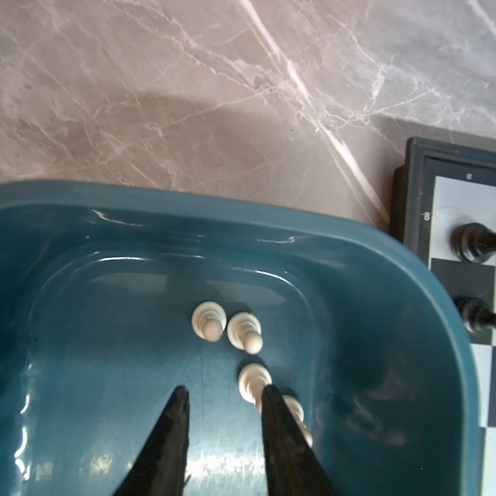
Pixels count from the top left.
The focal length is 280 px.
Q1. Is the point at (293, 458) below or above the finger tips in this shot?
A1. Below

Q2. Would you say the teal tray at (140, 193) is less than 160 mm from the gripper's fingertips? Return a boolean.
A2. True

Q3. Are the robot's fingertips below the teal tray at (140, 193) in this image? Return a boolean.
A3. True

